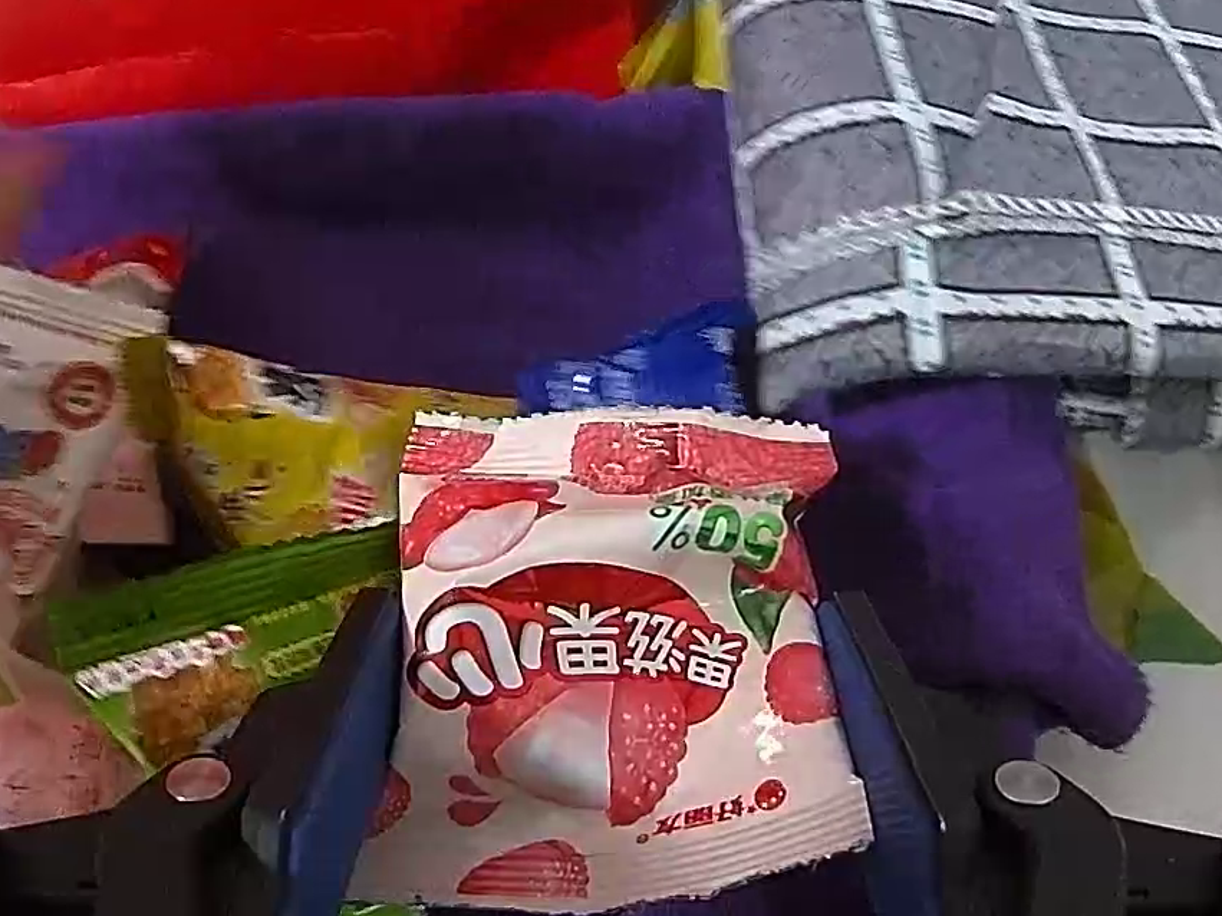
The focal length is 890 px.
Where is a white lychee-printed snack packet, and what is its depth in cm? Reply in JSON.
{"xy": [618, 671], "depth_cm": 10.2}
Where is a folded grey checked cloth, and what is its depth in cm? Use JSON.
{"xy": [1169, 82], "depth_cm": 17.2}
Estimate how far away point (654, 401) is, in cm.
17.7
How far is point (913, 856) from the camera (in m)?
0.073
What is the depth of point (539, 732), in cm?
9.9
